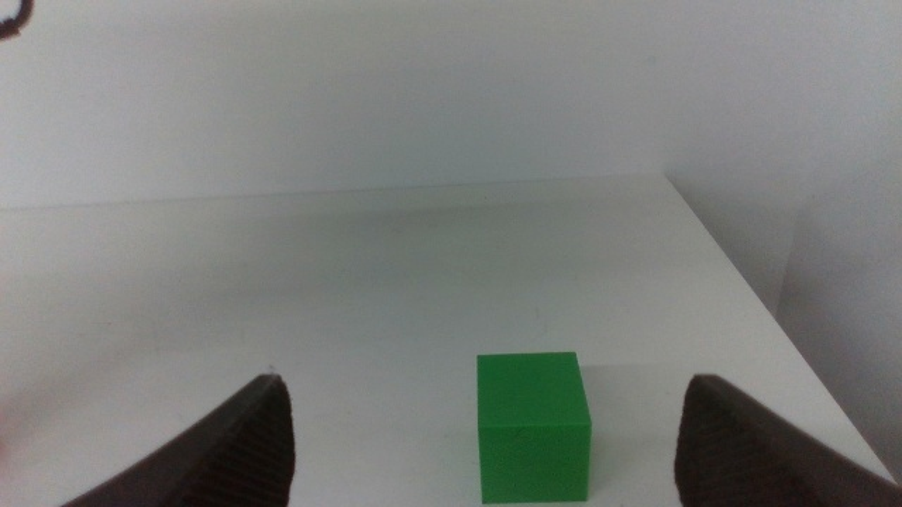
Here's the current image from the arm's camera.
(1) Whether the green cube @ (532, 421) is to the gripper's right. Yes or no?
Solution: yes
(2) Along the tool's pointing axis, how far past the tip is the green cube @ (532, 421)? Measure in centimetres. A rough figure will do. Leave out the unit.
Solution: 14
